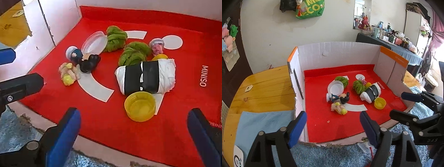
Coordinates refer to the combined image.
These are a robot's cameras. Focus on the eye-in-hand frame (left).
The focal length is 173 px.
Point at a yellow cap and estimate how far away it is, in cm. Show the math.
Position in the image: (140, 106)
Edge pixels: (126, 111), (155, 102)
Span in pixels = sqrt((155 - 126)^2 + (111 - 102)^2) = 30 px
Real span: about 3.0 cm
Depth = focal length * real span / span in pixels = 173 * 3.0 / 30 = 17.3 cm
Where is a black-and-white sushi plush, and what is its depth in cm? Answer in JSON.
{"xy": [147, 77], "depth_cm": 17.8}
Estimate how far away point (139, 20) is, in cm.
28.0
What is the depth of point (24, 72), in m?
0.221
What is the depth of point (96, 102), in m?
0.183
